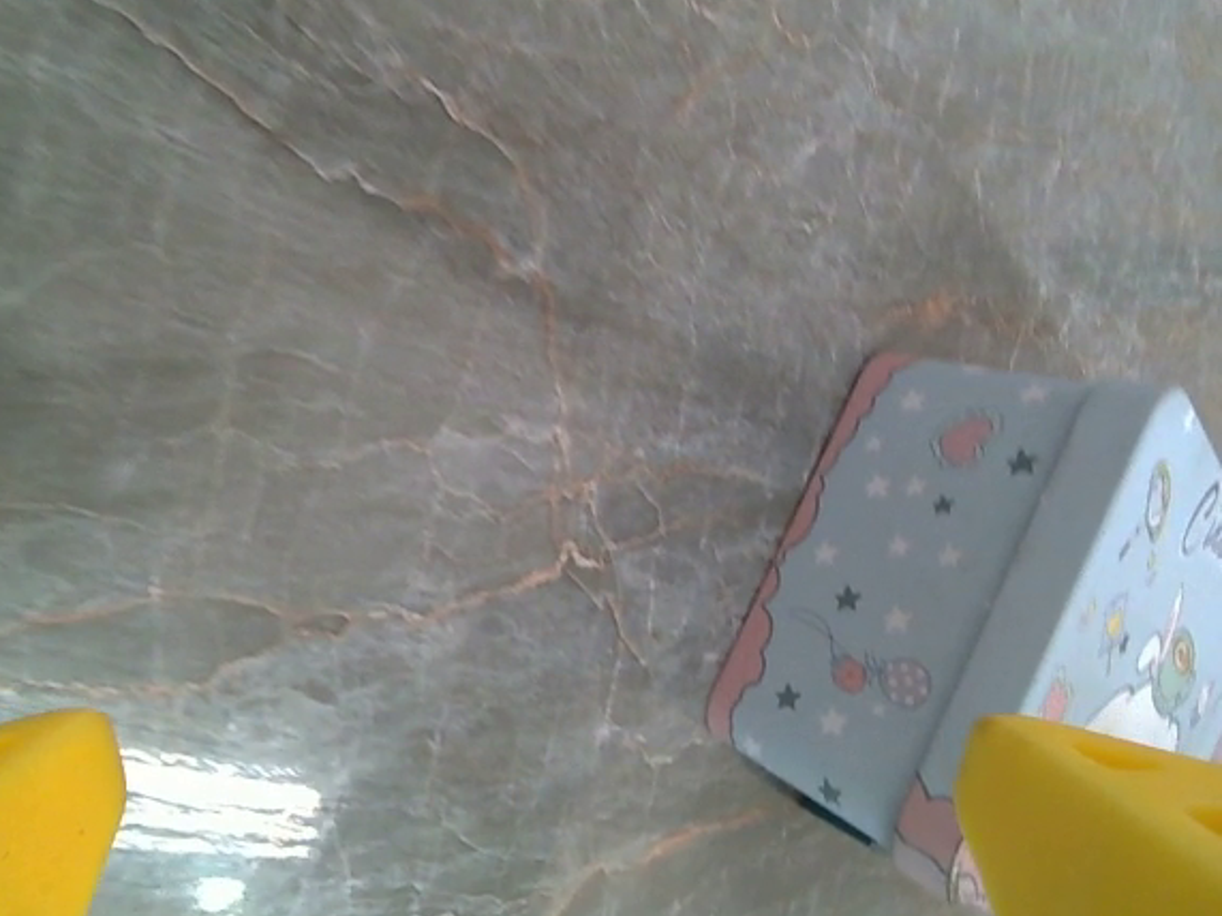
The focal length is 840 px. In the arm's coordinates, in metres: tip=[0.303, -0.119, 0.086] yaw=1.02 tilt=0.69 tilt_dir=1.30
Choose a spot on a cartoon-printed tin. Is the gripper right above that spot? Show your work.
Cartoon-printed tin: pixel (1000, 546)
Where the gripper would land: (280, 546)
Gap right in the image ≈ 0.145 m
Gap up in the image ≈ -0.019 m
Image right, in the arm's axes = (cos(yaw), sin(yaw)) = (cos(1.02), sin(1.02)) = (0.523, 0.852)
Image up, in the arm's axes = (-sin(yaw), cos(yaw)) = (-0.852, 0.523)
Move = gap right × image right + gap up × image up = 0.145 × (0.523, 0.852) + (-0.019) × (-0.852, 0.523) = (0.092, 0.114) m
Target = tip + move = (0.303, -0.119) + (0.092, 0.114) = (0.395, -0.005) m
Length of the move = √(0.092² + 0.114²) = 0.146 m
Lined up (within 0.02 m)? 0.146 ≥ 0.02, so no
